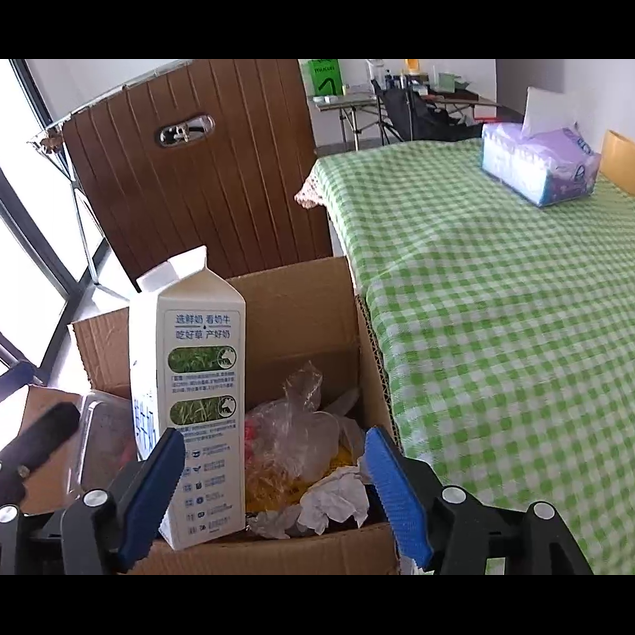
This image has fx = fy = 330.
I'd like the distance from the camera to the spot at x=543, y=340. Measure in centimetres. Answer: About 17.9 centimeters.
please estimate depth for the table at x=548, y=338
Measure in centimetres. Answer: Looks like 17.9 centimeters.
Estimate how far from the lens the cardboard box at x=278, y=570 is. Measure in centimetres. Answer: It's 19.4 centimeters away.
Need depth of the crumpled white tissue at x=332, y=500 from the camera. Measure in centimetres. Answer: The depth is 25.4 centimeters.
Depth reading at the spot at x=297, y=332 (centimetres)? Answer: Close to 29.0 centimeters.
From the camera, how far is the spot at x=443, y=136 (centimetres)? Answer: Depth: 124.8 centimeters.
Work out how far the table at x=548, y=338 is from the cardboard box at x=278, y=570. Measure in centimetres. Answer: ~25.0 centimeters
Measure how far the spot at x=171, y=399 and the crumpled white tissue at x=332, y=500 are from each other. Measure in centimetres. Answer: It comes to 16.1 centimeters.
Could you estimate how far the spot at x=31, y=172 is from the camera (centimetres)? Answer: I'd estimate 119.5 centimeters.
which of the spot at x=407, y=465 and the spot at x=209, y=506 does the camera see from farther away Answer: It would be the spot at x=209, y=506.
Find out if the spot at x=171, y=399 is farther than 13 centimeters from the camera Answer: yes
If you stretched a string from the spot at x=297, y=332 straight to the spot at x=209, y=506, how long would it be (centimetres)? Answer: About 16.4 centimeters.
